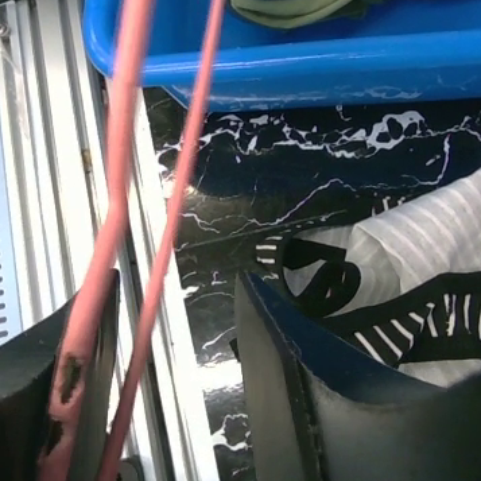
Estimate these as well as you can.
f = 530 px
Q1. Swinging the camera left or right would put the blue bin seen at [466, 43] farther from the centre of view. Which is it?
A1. Left

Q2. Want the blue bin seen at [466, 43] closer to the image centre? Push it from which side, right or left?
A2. Right

